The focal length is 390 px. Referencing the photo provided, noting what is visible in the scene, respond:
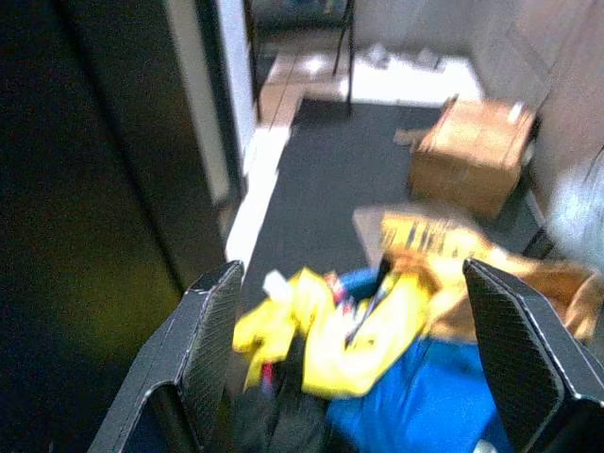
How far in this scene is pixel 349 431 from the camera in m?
0.309

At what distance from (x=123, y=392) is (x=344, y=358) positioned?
286 mm

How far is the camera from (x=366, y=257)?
1050 mm

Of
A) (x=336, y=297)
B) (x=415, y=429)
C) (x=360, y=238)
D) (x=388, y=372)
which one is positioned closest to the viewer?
(x=415, y=429)

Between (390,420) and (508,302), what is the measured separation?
25.7cm

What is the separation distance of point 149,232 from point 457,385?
0.262 meters

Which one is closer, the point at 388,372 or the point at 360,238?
the point at 388,372

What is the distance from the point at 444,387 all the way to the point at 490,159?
89.7 centimetres

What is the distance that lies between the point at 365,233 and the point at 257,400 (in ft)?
2.670

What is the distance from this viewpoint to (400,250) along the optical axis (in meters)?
0.369

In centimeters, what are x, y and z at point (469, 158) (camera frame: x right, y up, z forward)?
(44.9, 19.0, 106.8)

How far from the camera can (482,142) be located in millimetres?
1111

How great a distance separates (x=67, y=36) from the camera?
156mm

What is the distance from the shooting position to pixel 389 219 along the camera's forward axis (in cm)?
38.4

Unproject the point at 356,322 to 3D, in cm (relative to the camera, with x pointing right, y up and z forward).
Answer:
(4.7, -9.2, 37.3)

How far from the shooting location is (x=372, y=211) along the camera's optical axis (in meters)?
1.173

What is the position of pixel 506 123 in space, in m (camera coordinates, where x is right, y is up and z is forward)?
(0.602, 0.314, 1.165)

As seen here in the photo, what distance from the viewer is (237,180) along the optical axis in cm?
116.4

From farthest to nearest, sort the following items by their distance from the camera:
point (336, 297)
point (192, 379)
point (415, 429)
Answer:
point (336, 297), point (415, 429), point (192, 379)

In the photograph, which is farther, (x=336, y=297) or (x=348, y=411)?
(x=336, y=297)

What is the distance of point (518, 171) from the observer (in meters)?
1.043

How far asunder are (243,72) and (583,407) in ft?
3.828

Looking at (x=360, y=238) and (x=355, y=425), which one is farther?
(x=360, y=238)
